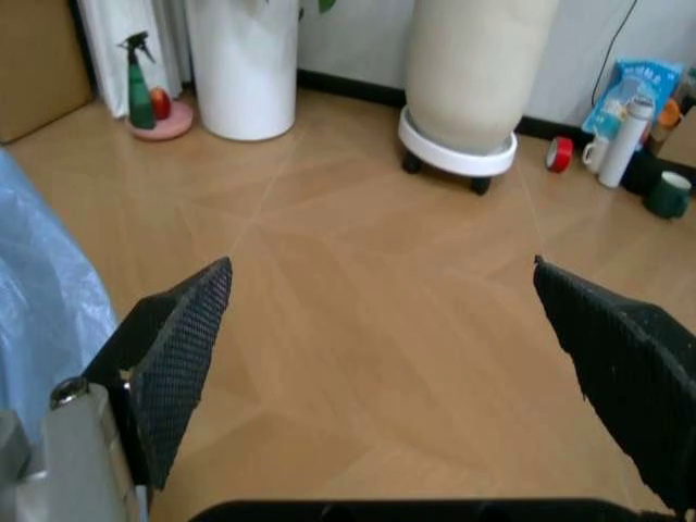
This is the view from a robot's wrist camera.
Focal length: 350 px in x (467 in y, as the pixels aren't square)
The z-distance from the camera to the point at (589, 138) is 138.4 cm.
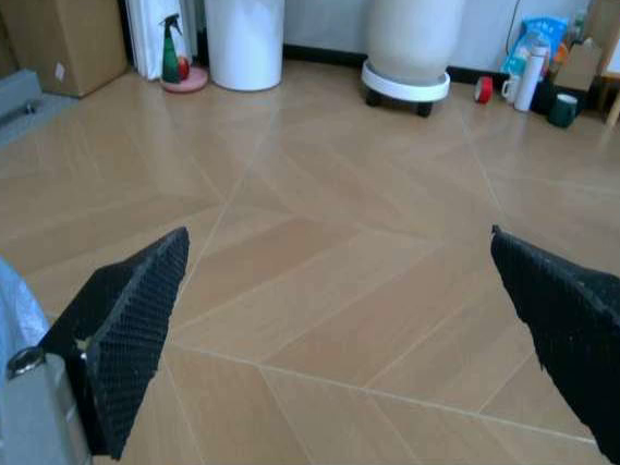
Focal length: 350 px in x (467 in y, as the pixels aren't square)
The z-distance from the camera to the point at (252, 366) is 66.6 cm.
